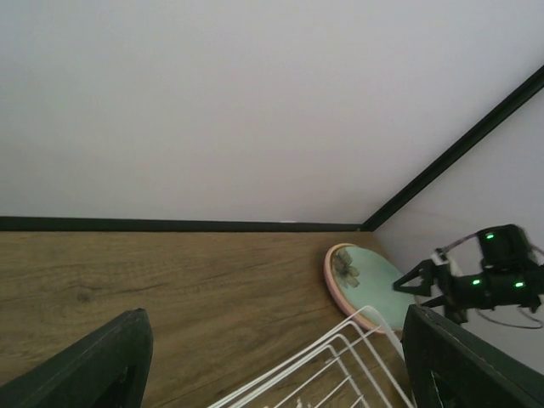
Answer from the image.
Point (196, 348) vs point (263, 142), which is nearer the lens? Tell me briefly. Checking point (196, 348) against point (263, 142), the one with less depth is point (196, 348).
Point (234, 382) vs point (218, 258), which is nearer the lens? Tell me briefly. Checking point (234, 382) against point (218, 258), the one with less depth is point (234, 382).
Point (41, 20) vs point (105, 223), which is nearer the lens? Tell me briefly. Checking point (41, 20) against point (105, 223), the one with less depth is point (41, 20).
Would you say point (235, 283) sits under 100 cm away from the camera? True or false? true
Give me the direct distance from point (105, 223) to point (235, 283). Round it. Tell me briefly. The Euclidean distance from point (105, 223) to point (235, 283) measures 21 cm.
